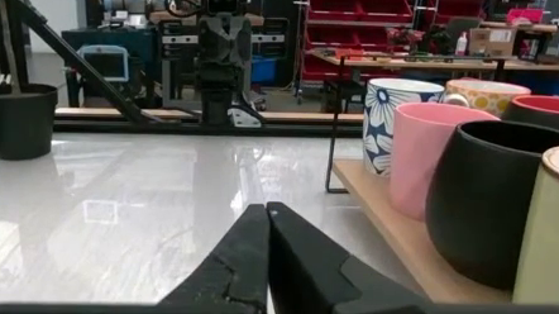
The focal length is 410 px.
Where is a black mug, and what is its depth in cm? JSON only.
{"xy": [481, 189], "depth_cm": 26.1}
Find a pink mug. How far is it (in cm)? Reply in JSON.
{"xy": [425, 144], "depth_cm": 35.5}
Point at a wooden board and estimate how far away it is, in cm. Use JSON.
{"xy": [447, 286], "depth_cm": 29.4}
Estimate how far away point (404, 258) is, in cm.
33.5
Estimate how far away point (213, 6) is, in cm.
58.0
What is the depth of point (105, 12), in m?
2.929
